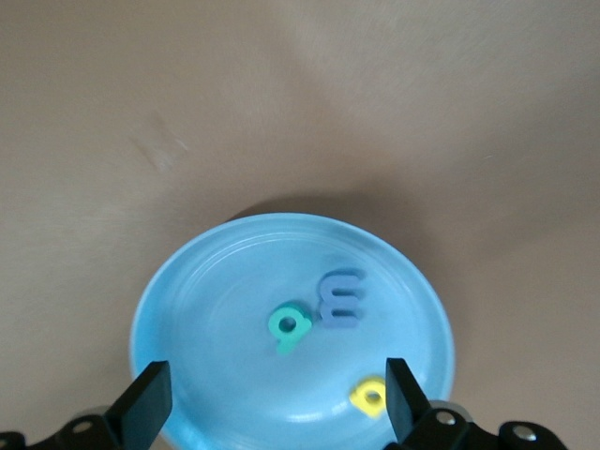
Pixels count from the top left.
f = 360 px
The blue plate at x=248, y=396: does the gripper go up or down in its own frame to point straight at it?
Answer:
Down.
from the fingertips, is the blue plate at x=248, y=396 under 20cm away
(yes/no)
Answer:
Yes.
